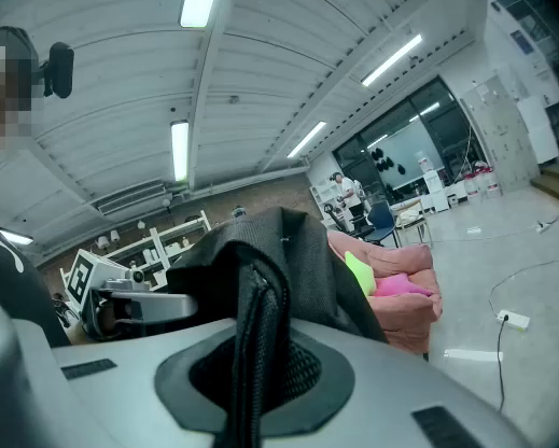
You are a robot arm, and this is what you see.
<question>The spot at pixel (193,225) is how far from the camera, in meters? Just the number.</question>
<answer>3.00</answer>
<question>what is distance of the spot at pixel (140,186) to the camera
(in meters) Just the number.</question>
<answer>2.32</answer>
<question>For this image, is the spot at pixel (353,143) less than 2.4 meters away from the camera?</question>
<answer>No.</answer>
